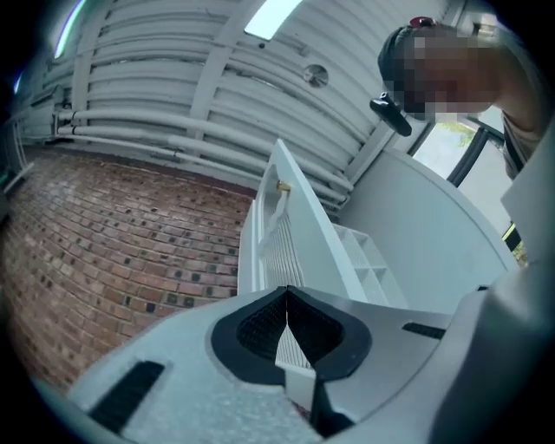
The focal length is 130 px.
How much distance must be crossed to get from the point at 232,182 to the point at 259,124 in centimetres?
65.2

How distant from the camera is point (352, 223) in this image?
1508mm

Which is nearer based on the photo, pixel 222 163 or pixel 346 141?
pixel 222 163

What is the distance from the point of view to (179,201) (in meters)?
0.75

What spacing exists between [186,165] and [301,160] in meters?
1.06

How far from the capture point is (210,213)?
2.685 feet

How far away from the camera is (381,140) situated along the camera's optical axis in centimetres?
113.9

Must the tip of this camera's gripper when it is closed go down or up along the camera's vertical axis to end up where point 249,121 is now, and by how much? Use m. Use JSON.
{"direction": "up", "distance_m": 1.047}

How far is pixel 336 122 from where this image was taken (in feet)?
3.92

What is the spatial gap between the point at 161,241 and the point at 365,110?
2.17 metres

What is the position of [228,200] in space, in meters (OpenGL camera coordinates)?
(-0.416, 0.168, -0.991)

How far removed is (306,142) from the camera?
4.349ft

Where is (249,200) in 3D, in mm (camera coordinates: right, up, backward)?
(-275, 184, -1112)

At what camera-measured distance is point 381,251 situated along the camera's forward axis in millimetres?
1110

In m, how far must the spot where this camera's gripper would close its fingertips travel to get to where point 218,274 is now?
0.61

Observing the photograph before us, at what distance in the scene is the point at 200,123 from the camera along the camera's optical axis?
753mm

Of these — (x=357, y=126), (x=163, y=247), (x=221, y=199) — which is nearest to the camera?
(x=163, y=247)

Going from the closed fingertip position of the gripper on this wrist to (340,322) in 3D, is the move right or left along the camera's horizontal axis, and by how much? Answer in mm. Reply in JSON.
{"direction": "right", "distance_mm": 22}

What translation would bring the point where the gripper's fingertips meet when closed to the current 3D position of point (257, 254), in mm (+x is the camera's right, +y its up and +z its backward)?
(-82, -48, -286)

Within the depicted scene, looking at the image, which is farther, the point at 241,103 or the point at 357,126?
the point at 357,126

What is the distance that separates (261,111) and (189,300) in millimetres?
1556

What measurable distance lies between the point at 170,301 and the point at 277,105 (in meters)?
1.65

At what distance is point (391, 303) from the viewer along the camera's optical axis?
653 mm

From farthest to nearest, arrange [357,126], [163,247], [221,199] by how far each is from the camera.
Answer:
[357,126], [221,199], [163,247]

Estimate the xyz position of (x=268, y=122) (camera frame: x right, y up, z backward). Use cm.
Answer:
(-12.8, 100.3, -113.6)

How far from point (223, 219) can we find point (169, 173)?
2.271 ft

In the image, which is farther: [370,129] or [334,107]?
[370,129]
